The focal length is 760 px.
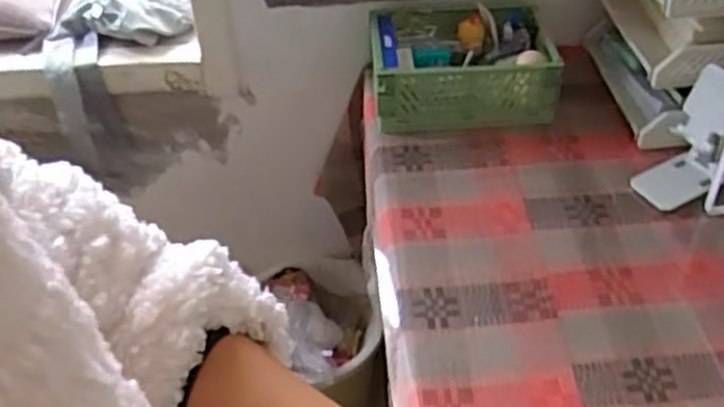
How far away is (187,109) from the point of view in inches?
48.35

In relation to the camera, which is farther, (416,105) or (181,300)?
(416,105)

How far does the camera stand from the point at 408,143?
103.0 centimetres

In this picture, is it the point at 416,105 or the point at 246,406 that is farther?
the point at 416,105

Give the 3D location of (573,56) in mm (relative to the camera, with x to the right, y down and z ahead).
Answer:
(322, -223, 1122)

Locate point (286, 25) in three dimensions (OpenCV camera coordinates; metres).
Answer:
(-0.112, -0.266, 1.129)

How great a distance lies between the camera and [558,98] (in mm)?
1021

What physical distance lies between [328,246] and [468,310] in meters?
0.620

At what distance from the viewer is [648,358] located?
76.9 centimetres

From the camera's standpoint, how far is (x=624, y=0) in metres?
1.088

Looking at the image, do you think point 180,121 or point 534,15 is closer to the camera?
point 534,15

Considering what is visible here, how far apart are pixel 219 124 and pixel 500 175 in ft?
1.646

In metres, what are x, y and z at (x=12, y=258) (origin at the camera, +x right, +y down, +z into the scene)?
(-0.086, 0.013, 0.198)

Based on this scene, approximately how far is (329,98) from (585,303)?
0.549 m

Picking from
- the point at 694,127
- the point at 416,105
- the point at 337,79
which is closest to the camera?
the point at 694,127

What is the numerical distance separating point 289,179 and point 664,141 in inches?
24.51

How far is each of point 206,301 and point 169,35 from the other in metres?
0.907

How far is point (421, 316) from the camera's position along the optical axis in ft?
2.706

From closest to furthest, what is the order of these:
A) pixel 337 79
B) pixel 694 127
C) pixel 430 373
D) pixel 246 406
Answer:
pixel 246 406 → pixel 430 373 → pixel 694 127 → pixel 337 79

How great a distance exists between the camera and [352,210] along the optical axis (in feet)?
4.327

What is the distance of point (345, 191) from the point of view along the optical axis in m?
1.291

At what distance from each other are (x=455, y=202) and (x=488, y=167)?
0.086 m

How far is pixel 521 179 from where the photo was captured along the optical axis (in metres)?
0.969
